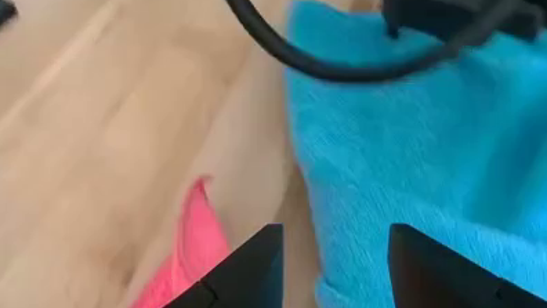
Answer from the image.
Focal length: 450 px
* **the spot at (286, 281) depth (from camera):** 18.5 centimeters
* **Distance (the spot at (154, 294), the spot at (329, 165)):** 9.0 centimeters
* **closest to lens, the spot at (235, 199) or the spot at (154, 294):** the spot at (154, 294)
